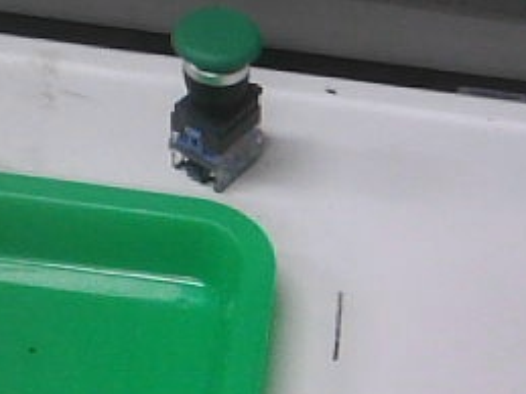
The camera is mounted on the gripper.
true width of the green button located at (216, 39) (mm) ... 37
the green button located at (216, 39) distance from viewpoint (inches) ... 16.8
